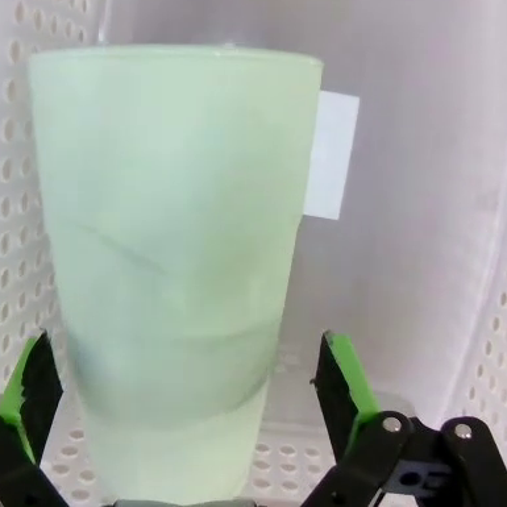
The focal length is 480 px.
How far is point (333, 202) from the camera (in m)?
0.197
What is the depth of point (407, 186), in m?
0.192
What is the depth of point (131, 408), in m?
0.130
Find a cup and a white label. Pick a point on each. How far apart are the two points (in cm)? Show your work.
Cup: at (169, 244), depth ≈ 10.5 cm
White label: at (333, 158), depth ≈ 19.4 cm
Difference across the image ≈ 7.2 cm
Depth difference = 19.4 - 10.5 = 8.9 cm
Straight-line distance = √(difference across the image² + depth difference²) = √(7.2² + 8.9²) = 11.4 cm
